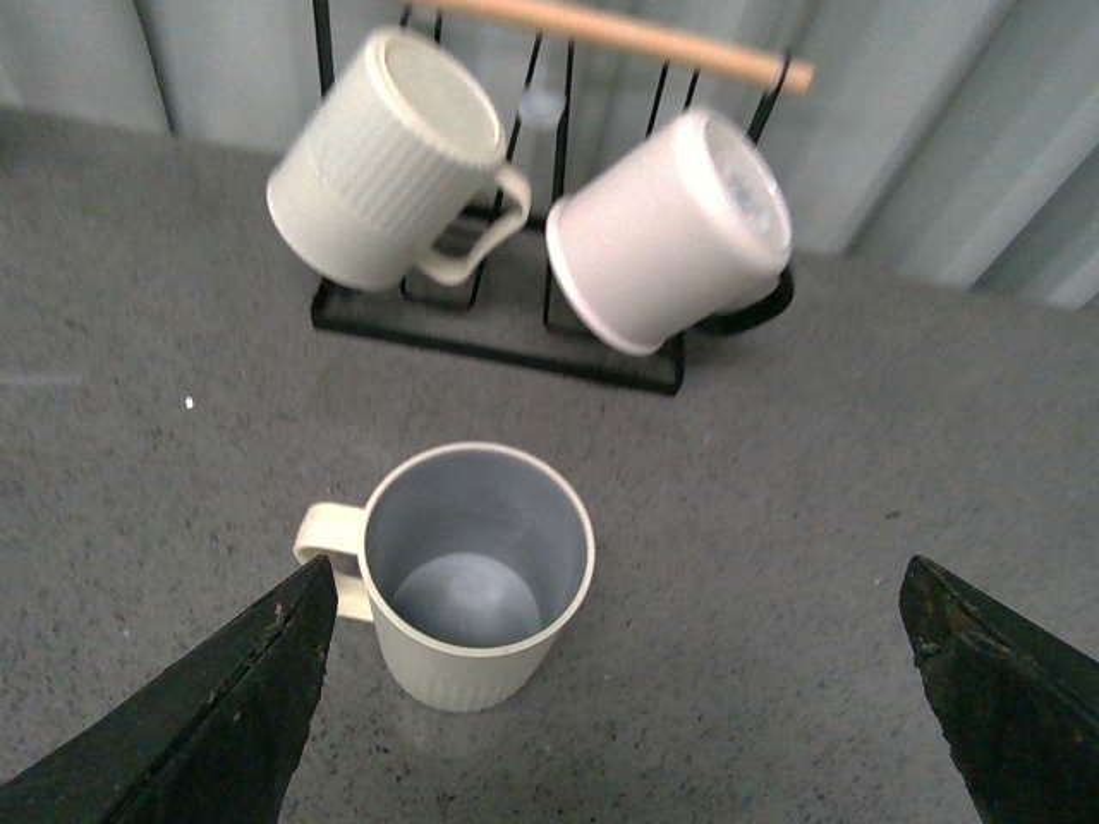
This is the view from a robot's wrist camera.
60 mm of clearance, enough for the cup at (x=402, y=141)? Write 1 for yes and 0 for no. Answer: 0
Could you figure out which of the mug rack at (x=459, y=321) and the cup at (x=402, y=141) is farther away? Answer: mug rack
